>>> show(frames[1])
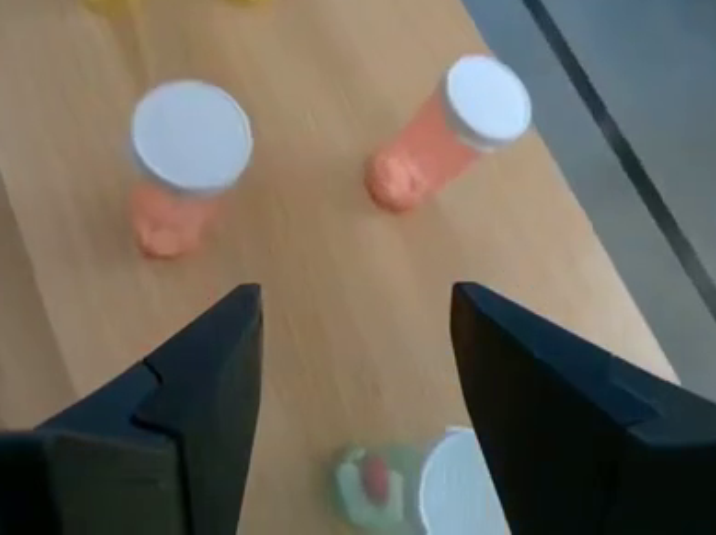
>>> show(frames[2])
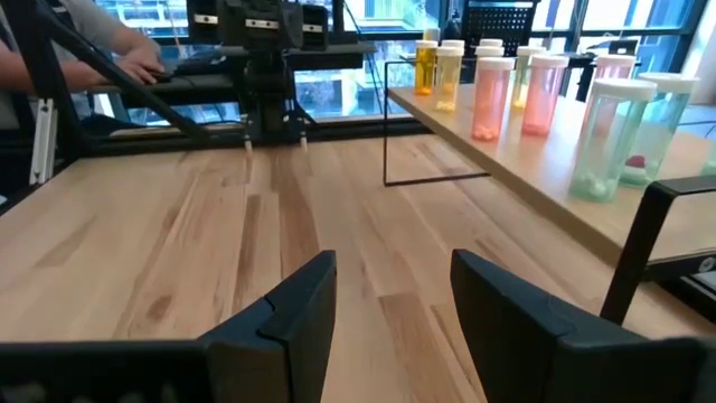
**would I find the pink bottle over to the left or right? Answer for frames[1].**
Right.

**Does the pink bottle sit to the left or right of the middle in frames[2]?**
Right.

